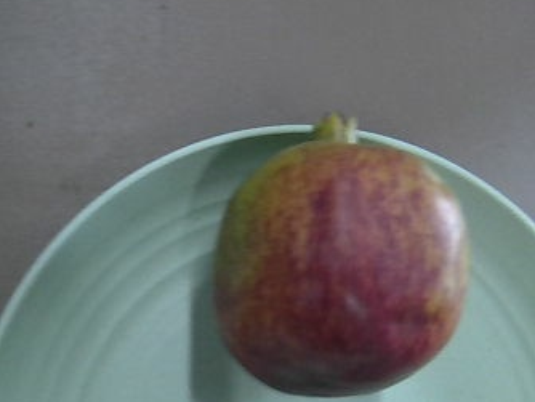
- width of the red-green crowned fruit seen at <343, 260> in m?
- 0.078 meters
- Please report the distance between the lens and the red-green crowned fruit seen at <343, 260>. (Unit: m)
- 0.195 meters
